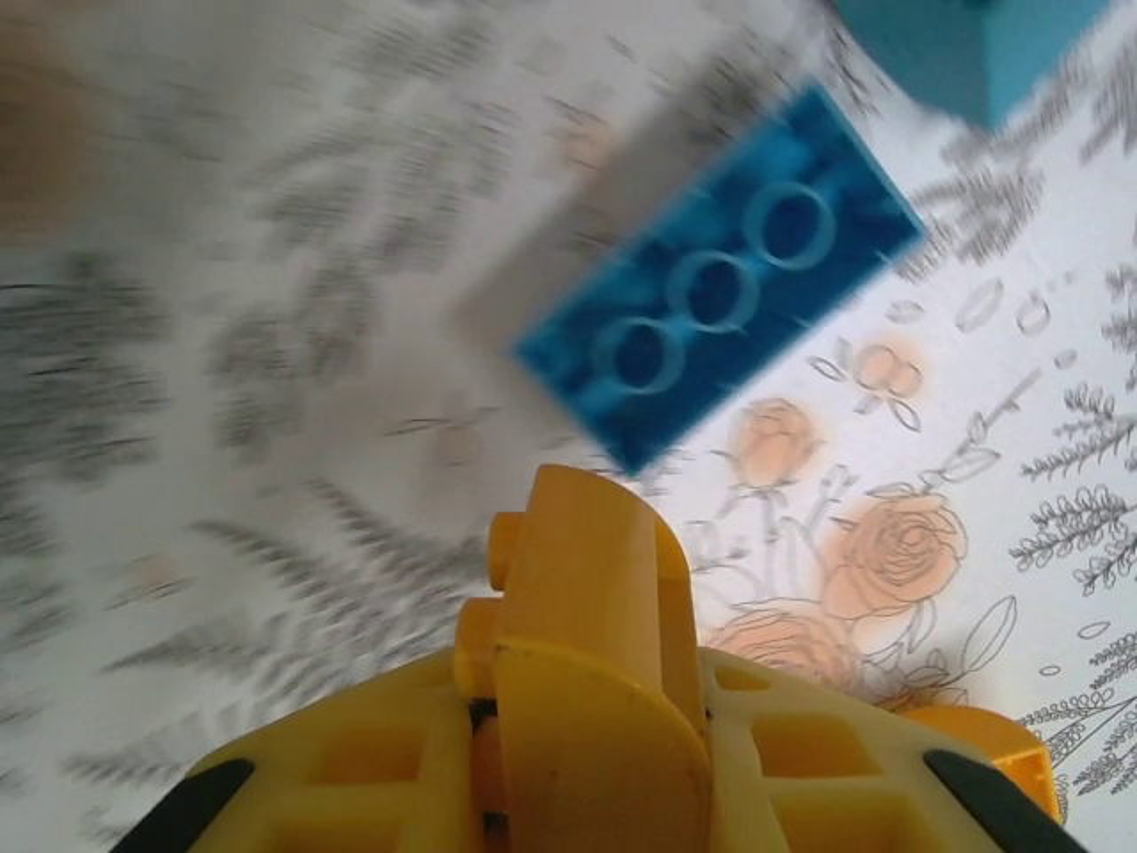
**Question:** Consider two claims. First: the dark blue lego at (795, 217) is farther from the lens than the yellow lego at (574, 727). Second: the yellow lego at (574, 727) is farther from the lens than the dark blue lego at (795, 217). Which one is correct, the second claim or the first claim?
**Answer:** the first claim

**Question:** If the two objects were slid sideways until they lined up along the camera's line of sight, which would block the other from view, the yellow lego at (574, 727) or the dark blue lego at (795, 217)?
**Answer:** the yellow lego

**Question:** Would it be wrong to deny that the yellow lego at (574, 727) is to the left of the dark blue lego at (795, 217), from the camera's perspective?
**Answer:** yes

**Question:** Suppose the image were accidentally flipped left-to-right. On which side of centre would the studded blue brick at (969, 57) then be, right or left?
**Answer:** left

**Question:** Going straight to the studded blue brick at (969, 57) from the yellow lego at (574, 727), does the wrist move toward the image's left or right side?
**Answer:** right

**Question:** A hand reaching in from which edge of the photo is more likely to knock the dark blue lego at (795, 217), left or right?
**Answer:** right

